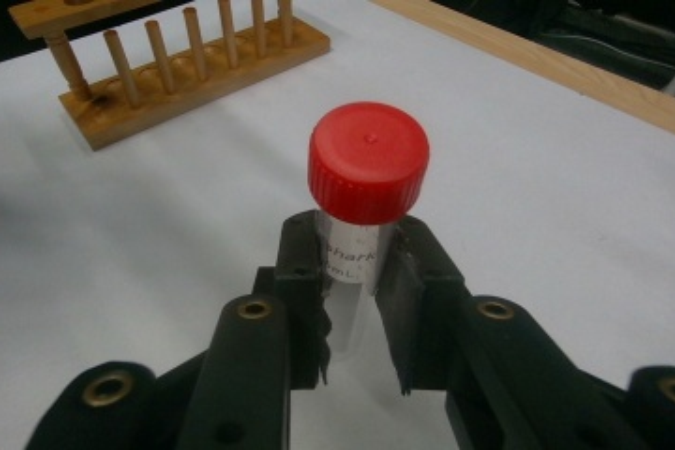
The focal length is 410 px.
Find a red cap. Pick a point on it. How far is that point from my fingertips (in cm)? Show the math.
Where the fingertips would meet: at (342, 248), depth ≈ 11.2 cm
Red cap: at (368, 147), depth ≈ 6.1 cm
Forward = object depth − fingertip depth = 6.1 − 11.2 = -5.1 cm
Right of the fingertips ≈ 0.0 cm
Down from the fingertips ≈ -1.8 cm
Total distance = √(forward² + right² + down²) = √((-5.1)² + 0.0² + (-1.8)²) = 5.4 cm
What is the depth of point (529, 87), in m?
0.36
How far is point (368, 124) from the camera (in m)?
0.06
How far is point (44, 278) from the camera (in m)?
0.24
